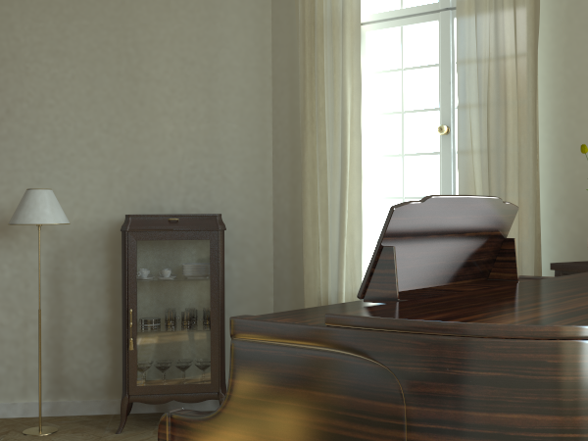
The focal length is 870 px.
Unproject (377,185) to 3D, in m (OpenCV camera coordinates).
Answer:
(0.58, -0.24, 5.99)

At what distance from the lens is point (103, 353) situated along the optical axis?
610cm

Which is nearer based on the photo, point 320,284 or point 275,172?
point 320,284

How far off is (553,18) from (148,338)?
3133 millimetres

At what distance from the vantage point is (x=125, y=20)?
609 centimetres

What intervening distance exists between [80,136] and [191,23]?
111 centimetres

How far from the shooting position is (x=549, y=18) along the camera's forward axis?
15.8ft

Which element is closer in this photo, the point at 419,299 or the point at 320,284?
the point at 419,299

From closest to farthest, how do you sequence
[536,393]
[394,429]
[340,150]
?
[536,393] → [394,429] → [340,150]

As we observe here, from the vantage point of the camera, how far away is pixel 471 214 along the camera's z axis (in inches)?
98.9

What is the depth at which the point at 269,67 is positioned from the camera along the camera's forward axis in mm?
6179

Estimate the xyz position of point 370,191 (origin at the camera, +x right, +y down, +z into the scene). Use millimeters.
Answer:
(536, -201, 6028)

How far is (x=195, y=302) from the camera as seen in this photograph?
5.61 metres

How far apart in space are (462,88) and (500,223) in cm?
247

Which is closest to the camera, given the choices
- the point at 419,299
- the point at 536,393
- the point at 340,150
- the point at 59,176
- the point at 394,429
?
the point at 536,393

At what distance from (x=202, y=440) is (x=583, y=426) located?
90 centimetres

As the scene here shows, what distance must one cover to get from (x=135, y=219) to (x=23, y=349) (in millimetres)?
1315

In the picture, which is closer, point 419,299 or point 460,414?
point 460,414

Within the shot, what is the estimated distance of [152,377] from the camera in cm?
559

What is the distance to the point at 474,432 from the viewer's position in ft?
5.34

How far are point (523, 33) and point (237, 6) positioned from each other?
7.34 feet

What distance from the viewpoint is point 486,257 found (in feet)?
8.92

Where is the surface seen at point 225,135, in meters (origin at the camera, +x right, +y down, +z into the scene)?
(-0.48, -0.60, 6.16)
